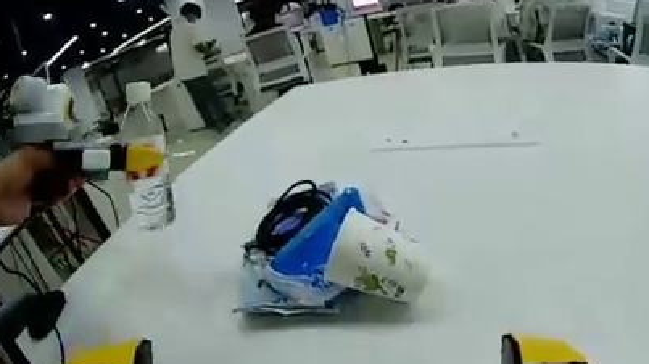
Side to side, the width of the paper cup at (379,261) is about 5 centimetres.
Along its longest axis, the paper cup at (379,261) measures 8 centimetres.
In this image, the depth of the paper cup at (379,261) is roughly 27 centimetres.
